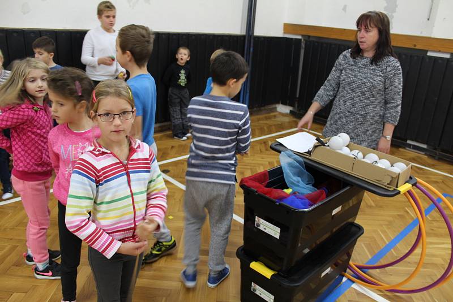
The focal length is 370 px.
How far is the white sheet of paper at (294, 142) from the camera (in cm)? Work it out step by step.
Edges: (276, 139), (316, 142)
Actual size ~ 24.7 cm
Size in the image = sqrt((316 - 276)**2 + (142 - 139)**2) = 40 px
Distance = focal length * actual size / size in the image = 370 * 24.7 / 40 = 228.5 cm
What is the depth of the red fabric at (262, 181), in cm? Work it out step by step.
Edges: (245, 177), (288, 196)
Actual size ~ 24.7 cm
Size in the image = sqrt((288 - 245)**2 + (196 - 177)**2) = 47 px
Distance = focal length * actual size / size in the image = 370 * 24.7 / 47 = 194.4 cm
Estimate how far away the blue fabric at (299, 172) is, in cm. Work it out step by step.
Edges: (284, 150), (306, 194)
Actual size ~ 27.4 cm
Size in the image = sqrt((306 - 284)**2 + (194 - 150)**2) = 49 px
Distance = focal length * actual size / size in the image = 370 * 27.4 / 49 = 206.9 cm
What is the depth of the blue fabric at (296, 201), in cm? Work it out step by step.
Edges: (279, 200), (312, 204)
Actual size ~ 16.5 cm
Size in the image = sqrt((312 - 279)**2 + (204 - 200)**2) = 33 px
Distance = focal length * actual size / size in the image = 370 * 16.5 / 33 = 185.0 cm
